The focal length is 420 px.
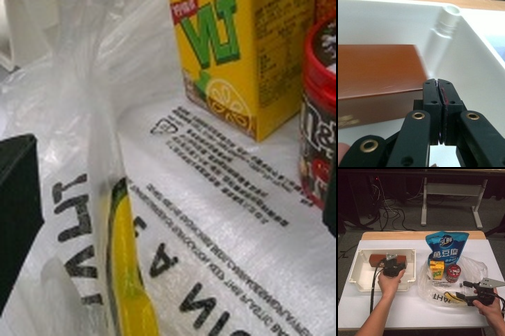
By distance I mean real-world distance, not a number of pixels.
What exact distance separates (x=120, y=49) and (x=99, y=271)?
0.505 ft

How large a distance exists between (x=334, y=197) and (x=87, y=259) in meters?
0.11

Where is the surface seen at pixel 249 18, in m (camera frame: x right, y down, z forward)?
(0.035, -0.065, 0.180)

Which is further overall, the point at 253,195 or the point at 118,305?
the point at 253,195

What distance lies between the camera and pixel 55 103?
0.23 metres

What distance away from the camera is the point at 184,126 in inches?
9.85

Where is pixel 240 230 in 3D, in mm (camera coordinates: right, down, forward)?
(33, 28, 194)

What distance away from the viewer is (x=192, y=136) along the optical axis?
24.3 centimetres

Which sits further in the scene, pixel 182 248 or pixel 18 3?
pixel 18 3

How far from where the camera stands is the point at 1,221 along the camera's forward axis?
8.0cm

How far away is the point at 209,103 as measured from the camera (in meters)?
0.24

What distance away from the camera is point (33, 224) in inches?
3.93

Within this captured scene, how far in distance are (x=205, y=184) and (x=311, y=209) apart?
5.2cm

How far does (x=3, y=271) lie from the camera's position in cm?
8.1

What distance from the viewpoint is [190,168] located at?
0.23m

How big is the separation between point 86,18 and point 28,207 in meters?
0.13

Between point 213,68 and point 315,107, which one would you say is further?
point 213,68

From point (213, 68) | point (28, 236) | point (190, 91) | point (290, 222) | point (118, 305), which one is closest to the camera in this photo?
point (28, 236)

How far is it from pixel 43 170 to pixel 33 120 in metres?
0.03

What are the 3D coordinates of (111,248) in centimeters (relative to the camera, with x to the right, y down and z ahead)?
(-2.0, 2.7, 14.5)

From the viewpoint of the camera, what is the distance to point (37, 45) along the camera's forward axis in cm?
27.1

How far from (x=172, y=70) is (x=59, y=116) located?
8.3 centimetres

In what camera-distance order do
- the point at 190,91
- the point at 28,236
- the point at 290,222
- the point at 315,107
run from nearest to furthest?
1. the point at 28,236
2. the point at 315,107
3. the point at 290,222
4. the point at 190,91
